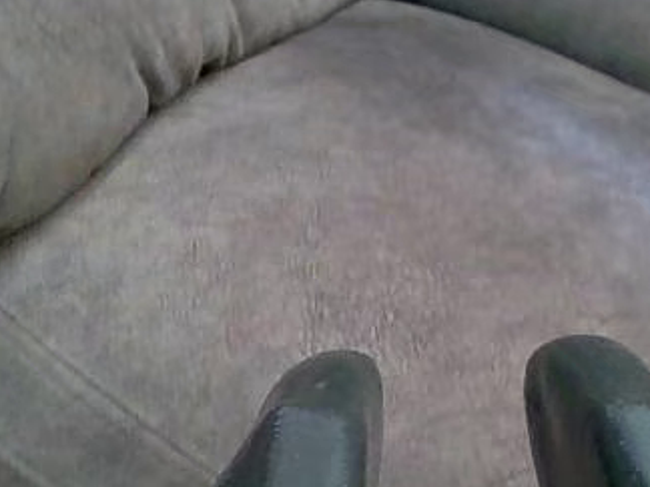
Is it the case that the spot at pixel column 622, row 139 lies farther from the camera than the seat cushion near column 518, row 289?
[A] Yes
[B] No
A
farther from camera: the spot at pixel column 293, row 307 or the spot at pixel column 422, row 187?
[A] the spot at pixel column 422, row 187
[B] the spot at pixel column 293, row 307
A
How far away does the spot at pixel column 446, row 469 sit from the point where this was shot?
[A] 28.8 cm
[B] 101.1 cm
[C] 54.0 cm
A
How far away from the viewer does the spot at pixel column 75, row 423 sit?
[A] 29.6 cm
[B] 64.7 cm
A
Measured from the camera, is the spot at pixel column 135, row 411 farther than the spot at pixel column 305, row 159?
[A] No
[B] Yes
A
